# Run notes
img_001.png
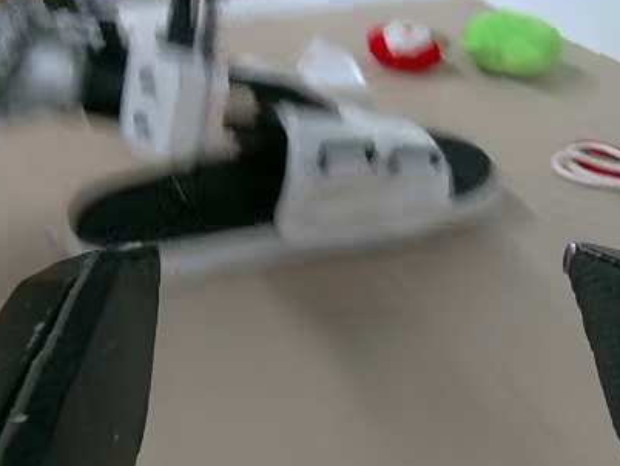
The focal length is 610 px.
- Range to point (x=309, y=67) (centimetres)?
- 57.4 centimeters
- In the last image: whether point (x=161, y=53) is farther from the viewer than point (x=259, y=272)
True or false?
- False
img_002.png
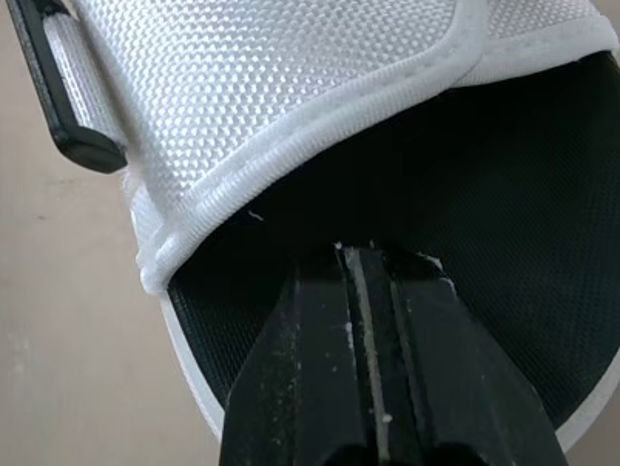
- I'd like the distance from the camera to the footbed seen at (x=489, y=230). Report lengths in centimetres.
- 10.1 centimeters
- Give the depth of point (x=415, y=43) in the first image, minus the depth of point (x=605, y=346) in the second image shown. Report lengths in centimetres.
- 48.1 centimeters
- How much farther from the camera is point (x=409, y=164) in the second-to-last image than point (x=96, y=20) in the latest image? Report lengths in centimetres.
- 24.4 centimeters
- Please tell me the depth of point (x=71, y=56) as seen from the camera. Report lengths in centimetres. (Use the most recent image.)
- 9.6 centimeters
